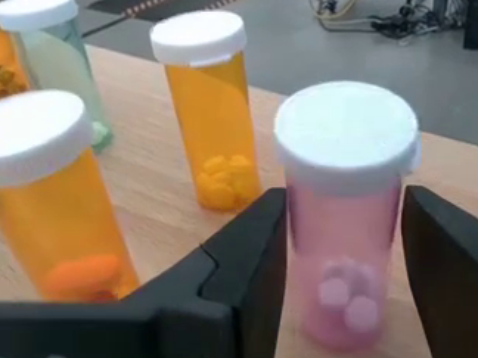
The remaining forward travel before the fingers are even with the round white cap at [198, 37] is 3.8 centimetres.
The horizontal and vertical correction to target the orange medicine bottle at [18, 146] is 6.5 centimetres left and 2.0 centimetres up.
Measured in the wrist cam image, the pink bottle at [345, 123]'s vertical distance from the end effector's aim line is 2.3 centimetres up.
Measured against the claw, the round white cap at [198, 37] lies left.
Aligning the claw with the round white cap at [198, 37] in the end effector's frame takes 4.0 centimetres left and 3.2 centimetres up.
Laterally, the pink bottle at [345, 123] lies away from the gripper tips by 0.2 centimetres left.
